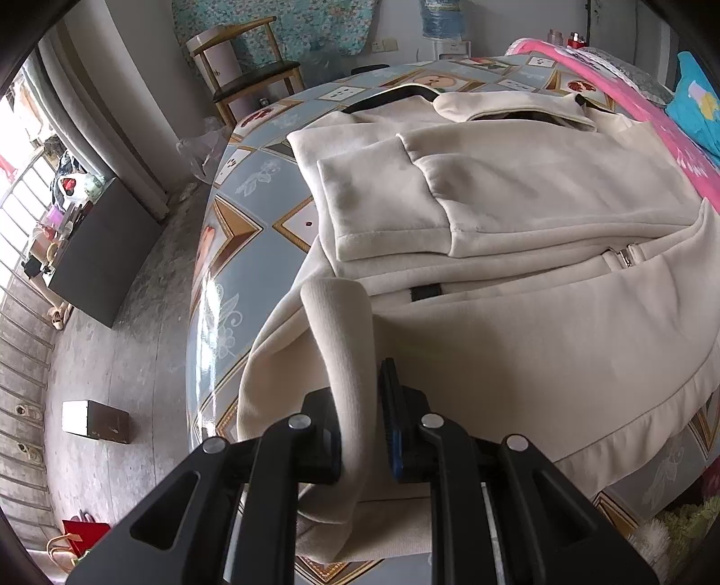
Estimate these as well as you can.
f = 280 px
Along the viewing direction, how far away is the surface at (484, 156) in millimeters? 186 mm
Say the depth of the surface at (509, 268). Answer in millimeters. 133 mm
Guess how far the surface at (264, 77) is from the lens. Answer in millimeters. 823 mm
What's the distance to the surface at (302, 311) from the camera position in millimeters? 131 mm
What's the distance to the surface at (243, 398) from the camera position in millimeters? 122 mm
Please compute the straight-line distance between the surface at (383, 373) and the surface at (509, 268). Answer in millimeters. 89 mm
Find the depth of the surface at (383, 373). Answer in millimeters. 107 mm
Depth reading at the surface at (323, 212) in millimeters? 166 mm
